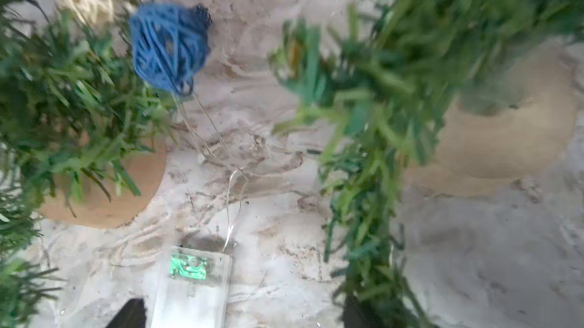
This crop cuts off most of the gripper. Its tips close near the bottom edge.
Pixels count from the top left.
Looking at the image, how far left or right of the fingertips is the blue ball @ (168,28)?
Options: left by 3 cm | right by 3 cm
left by 3 cm
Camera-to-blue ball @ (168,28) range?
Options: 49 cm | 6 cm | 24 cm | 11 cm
11 cm
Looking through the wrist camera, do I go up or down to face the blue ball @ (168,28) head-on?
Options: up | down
up
